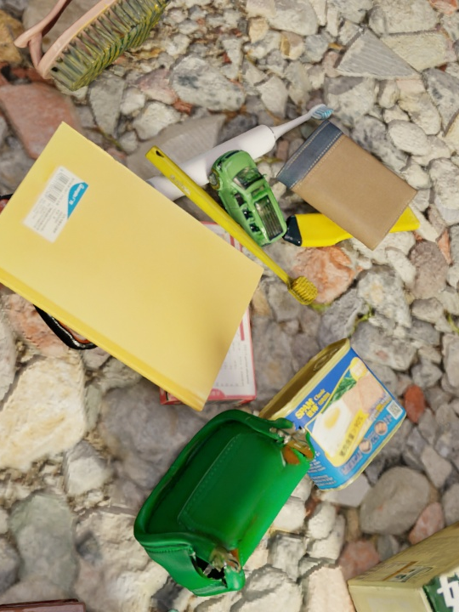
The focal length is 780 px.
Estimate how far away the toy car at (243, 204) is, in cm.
68.9
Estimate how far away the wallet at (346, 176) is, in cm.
72.7
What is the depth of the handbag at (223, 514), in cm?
56.8
